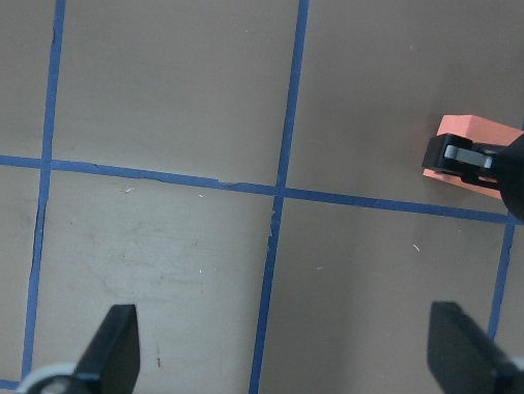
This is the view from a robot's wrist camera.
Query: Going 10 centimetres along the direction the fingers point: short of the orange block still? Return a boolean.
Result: True
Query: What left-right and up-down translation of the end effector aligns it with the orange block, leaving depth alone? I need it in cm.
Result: 18.7 centimetres to the right / 4.0 centimetres up
